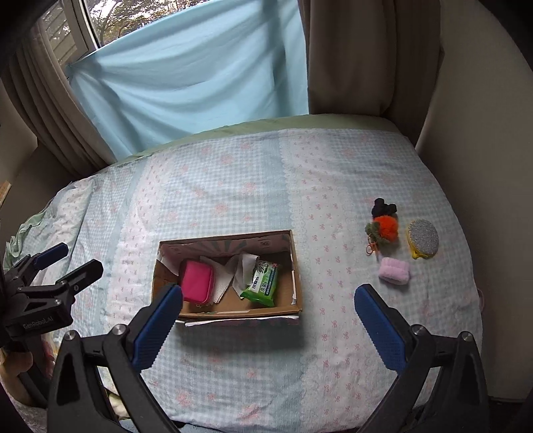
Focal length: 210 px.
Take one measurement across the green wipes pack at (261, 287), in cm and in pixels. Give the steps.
Actual span ≈ 9.4 cm
Opposite edges: (256, 302), (270, 262)
Apparent span = √((270 − 256)² + (302 − 262)²) = 42 px
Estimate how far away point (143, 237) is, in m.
0.581
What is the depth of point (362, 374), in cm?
31.6
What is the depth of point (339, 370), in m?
0.333
